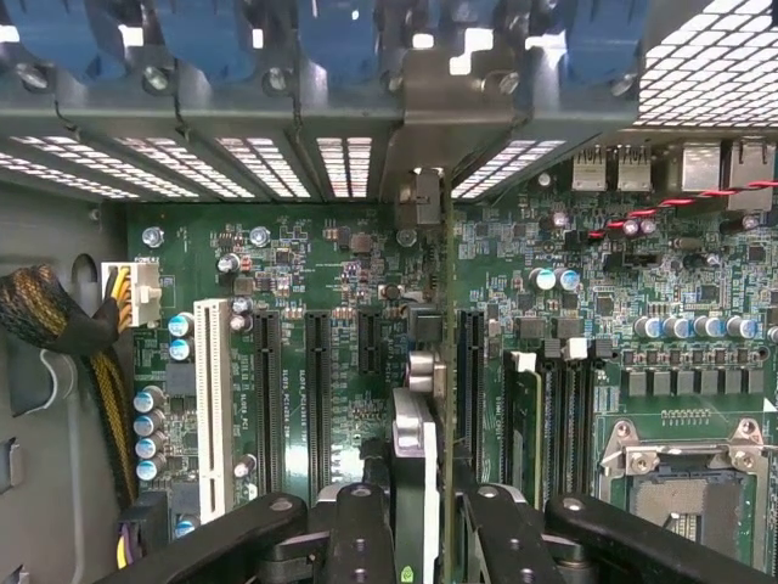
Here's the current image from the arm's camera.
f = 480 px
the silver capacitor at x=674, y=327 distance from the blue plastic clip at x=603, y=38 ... 15.7 cm.
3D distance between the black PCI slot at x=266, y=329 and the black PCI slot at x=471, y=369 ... 8.3 cm.
